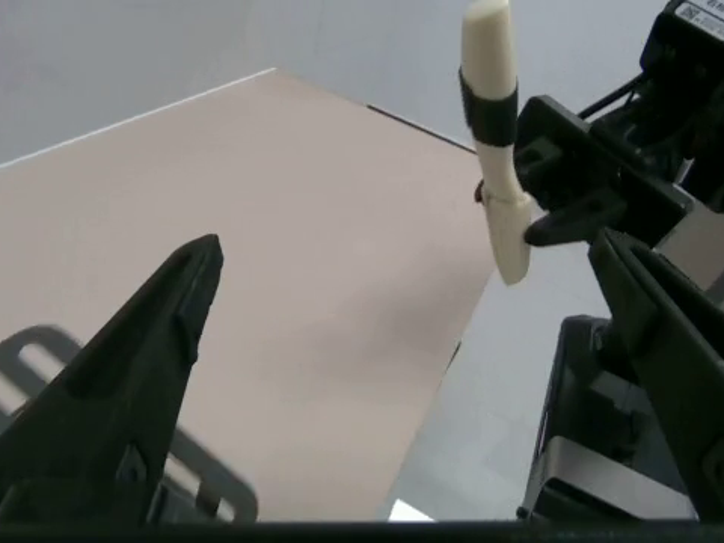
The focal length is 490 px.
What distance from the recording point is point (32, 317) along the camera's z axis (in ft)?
1.567

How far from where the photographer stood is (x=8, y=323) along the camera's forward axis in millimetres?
464

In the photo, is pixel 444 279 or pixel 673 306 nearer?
pixel 673 306

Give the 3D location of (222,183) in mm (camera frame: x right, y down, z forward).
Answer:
(-205, -129, 729)

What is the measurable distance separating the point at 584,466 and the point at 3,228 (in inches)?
26.40

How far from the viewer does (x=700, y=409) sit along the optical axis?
0.089 metres

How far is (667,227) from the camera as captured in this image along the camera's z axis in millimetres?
292

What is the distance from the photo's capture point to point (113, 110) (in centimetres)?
76.0

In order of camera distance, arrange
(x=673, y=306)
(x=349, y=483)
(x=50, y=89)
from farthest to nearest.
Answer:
(x=50, y=89) → (x=349, y=483) → (x=673, y=306)

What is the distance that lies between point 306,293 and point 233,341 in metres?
0.116

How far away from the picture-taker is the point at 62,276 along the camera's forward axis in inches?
20.58

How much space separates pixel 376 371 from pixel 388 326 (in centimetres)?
7.3

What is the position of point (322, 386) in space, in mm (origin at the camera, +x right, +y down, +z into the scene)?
(-41, 117, 497)

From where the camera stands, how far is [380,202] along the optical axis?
799 millimetres

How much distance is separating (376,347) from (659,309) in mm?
461

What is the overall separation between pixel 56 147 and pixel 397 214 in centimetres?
49.8

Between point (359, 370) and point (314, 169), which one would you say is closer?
point (359, 370)

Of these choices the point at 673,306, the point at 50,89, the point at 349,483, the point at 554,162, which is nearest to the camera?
the point at 673,306

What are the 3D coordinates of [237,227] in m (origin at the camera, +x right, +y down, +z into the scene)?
(-0.166, -0.059, 0.660)

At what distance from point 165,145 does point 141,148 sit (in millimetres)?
37

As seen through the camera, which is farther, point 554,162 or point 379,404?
point 379,404

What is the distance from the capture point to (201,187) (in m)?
0.706

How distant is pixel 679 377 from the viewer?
96 millimetres
